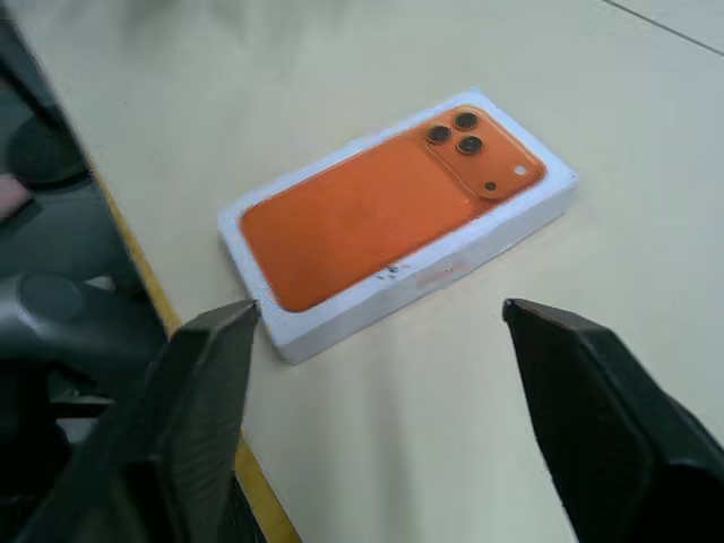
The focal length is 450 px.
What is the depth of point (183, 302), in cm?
23.8
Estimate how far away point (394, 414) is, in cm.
19.3
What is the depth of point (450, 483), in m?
0.17
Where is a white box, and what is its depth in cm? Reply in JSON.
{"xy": [302, 334], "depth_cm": 18.9}
